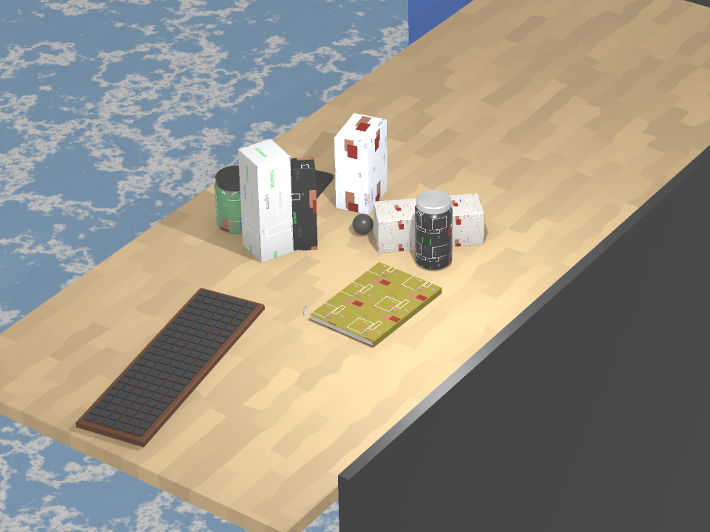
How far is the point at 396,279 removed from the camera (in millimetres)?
4257

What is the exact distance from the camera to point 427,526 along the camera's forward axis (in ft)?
12.46

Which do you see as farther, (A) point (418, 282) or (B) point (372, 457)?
(A) point (418, 282)

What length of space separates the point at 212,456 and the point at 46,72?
3.15 m

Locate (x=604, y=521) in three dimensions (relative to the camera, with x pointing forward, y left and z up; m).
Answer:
(4.421, -0.469, -0.480)

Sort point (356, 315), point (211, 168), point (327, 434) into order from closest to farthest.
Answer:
point (327, 434) → point (356, 315) → point (211, 168)

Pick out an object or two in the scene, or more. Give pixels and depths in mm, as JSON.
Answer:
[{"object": "jar", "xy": [433, 230], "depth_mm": 4247}]

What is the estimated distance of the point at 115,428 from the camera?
390.3cm

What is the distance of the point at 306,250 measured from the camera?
4362 millimetres

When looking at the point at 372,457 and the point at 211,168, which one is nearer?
the point at 372,457

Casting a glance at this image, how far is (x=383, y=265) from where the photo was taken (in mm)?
4295

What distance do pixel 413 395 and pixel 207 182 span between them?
2.42 m

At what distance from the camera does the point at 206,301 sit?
165.44 inches

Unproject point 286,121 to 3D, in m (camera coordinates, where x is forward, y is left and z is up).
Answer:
(6.569, 0.191, 0.404)

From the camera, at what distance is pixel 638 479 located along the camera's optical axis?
14.751ft

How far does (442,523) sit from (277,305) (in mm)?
585

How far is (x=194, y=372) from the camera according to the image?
4.03m

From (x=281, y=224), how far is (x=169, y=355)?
0.38 m
